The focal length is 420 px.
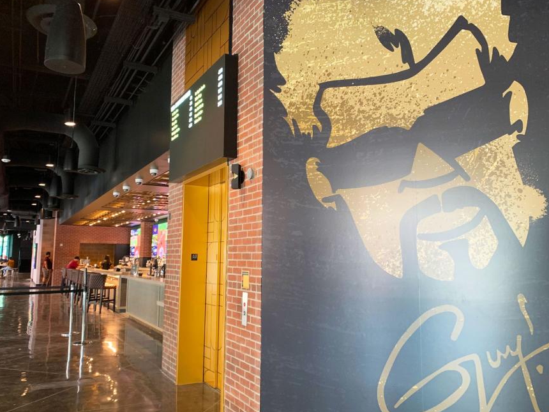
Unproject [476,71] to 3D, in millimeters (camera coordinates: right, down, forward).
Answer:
(1216, -807, 2543)

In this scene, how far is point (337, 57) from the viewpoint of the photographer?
122 inches

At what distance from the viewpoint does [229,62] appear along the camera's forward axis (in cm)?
393

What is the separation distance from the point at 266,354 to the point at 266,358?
0.10ft

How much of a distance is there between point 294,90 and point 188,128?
5.82 ft

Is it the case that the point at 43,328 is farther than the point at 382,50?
Yes

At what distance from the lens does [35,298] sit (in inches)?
541

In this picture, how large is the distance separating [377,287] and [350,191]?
681 mm

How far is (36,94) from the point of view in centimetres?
847

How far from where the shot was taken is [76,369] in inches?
207

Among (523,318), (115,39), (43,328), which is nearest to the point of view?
(523,318)

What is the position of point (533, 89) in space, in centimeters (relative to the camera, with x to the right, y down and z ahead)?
(144, -65, 236)

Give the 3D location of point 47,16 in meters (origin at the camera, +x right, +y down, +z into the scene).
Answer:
(-2.26, -1.88, 4.19)

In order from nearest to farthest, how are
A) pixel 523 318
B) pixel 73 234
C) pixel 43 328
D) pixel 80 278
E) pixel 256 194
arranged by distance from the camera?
1. pixel 523 318
2. pixel 256 194
3. pixel 43 328
4. pixel 80 278
5. pixel 73 234

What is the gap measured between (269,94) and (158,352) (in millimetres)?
4592

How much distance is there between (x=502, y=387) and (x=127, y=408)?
323 centimetres

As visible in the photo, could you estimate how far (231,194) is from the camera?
3.89m

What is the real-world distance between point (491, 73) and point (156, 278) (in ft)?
25.7

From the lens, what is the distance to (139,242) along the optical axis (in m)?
20.3

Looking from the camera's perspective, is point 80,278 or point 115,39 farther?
point 80,278

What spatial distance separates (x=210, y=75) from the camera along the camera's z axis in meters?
4.19

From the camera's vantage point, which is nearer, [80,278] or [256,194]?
[256,194]

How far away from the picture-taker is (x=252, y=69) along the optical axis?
366cm
